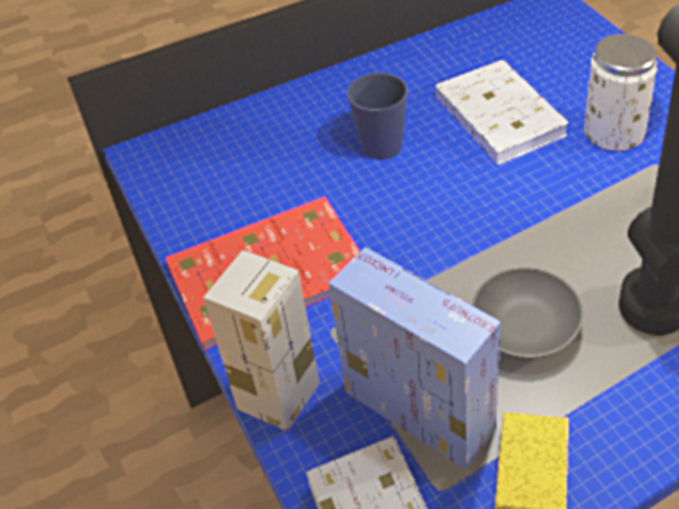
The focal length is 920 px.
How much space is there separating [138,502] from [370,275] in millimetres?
1013

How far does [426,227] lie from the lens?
3.969ft

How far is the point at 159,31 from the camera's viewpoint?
273.8 centimetres

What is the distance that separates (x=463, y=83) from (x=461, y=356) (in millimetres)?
631

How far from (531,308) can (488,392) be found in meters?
0.205

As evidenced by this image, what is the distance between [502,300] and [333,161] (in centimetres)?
34.4

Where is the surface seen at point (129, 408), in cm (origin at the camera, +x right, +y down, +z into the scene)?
(-39.8, 29.1, 189.1)

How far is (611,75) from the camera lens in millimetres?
1176

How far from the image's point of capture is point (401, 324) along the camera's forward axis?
0.873 meters

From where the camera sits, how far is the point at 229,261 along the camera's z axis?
1.186 m

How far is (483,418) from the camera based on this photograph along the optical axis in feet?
3.118

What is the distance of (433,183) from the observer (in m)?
1.263

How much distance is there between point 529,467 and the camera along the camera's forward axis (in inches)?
37.13

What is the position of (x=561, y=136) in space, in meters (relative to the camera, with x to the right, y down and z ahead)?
(0.320, -0.169, 1.299)

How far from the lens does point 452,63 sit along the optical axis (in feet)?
4.712

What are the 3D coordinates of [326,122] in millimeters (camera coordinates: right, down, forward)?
(-20, -196, 1369)

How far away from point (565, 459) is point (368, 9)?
0.776m
